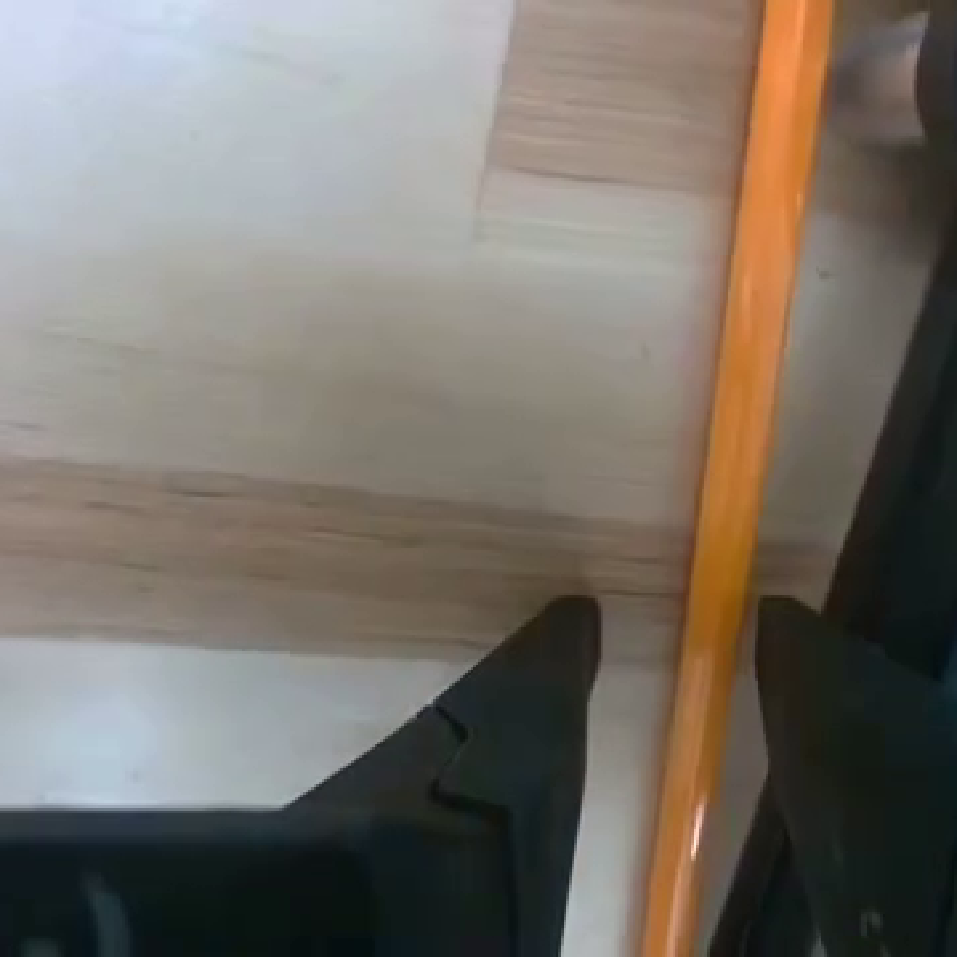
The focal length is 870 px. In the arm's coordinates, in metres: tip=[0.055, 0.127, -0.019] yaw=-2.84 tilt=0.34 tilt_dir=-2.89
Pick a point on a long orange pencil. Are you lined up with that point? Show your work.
Long orange pencil: at (721, 562)
Going straight down, the gripper lands at: (673, 632)
Offset right in the image ≈ 0.005 m
Offset up in the image ≈ 0.010 m
Image right, in the arm's axes = (cos(yaw), sin(yaw)) = (cos(-2.84), sin(-2.84)) = (-0.955, -0.297)
Image up, in the arm's axes = (-sin(yaw), cos(yaw)) = (0.297, -0.955)
Move = offset right × image right + offset up × image up = 0.005 × (-0.955, -0.297) + 0.010 × (0.297, -0.955) = (-0.002, -0.011) m
Goal = tip + move = (0.055, 0.127) + (-0.002, -0.011) = (0.053, 0.116) m
Distance to move = √((-0.002)² + (-0.011)²) = 0.011 m
Lined up (within 0.02 m)? 0.011 < 0.02, so yes
